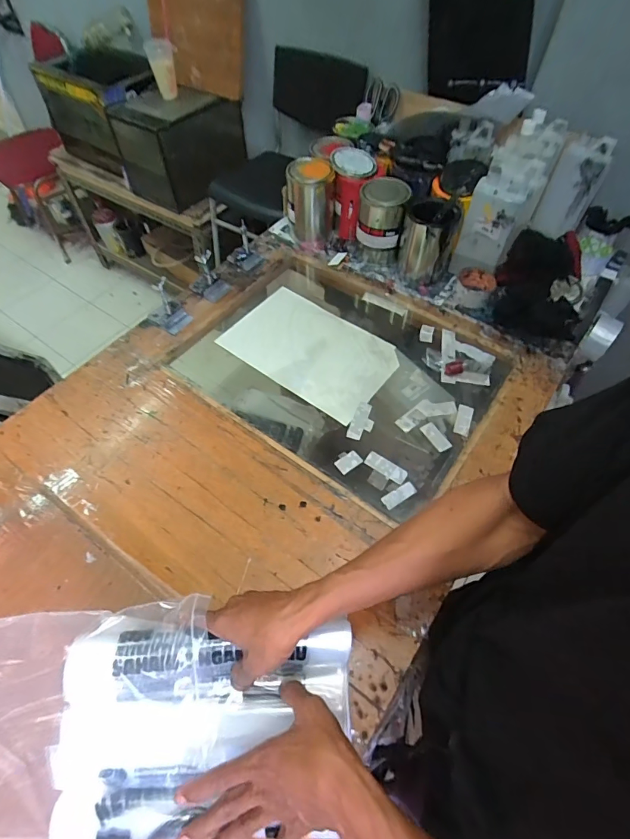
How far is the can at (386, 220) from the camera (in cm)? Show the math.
Edges: (390, 176), (368, 261)
True size: about 20.1 cm
Size in the image = sqrt((390 - 368)^2 + (261 - 176)^2) = 88 px
Focal length: about 420 px
Depth = focal length * true size / size in the image = 420 * 20.1 / 88 = 95.9 cm
